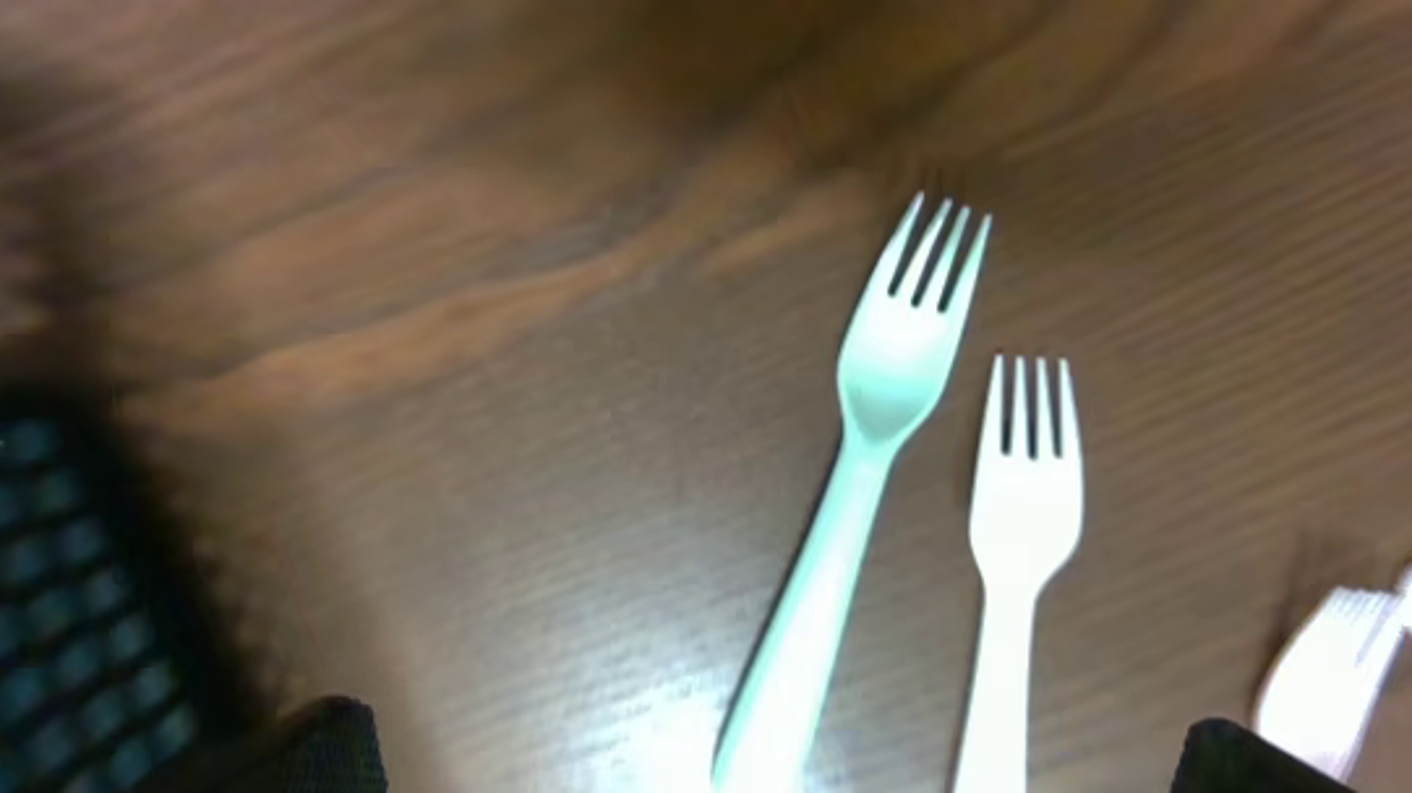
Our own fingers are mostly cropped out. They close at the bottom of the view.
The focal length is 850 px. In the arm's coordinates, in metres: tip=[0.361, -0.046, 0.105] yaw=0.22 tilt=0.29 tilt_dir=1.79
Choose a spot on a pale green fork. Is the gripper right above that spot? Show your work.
Pale green fork: pixel (854, 496)
Where the gripper would land: (772, 545)
Gap right in the picture ≈ 0.019 m
Gap up in the picture ≈ 0.012 m
Picture right, in the arm's axes = (cos(yaw), sin(yaw)) = (cos(0.22), sin(0.22)) = (0.976, 0.218)
Picture up, in the arm's axes = (-sin(yaw), cos(yaw)) = (-0.218, 0.976)
Move = gap right · picture right + gap up · picture up = 0.019 · (0.976, 0.218) + 0.012 · (-0.218, 0.976) = (0.016, 0.016) m
New position = tip + move = (0.361, -0.046) + (0.016, 0.016) = (0.377, -0.030) m
Length of the move = √(0.016² + 0.016²) = 0.023 m
Lined up (within 0.02 m)? 0.023 ≥ 0.02, so no
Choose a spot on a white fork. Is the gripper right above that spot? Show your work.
White fork: pixel (1003, 627)
Where the gripper would land: (772, 545)
Gap right in the picture ≈ 0.057 m
Gap up in the picture ≈ -0.021 m
Picture right, in the arm's axes = (cos(yaw), sin(yaw)) = (cos(0.22), sin(0.22)) = (0.976, 0.218)
Picture up, in the arm's axes = (-sin(yaw), cos(yaw)) = (-0.218, 0.976)
Move = gap right · picture right + gap up · picture up = 0.057 · (0.976, 0.218) + (-0.021) · (-0.218, 0.976) = (0.060, -0.008) m
New position = tip + move = (0.361, -0.046) + (0.060, -0.008) = (0.421, -0.054) m
Length of the move = √(0.060² + (-0.008)²) = 0.061 m
Lined up (within 0.02 m)? 0.061 ≥ 0.02, so no
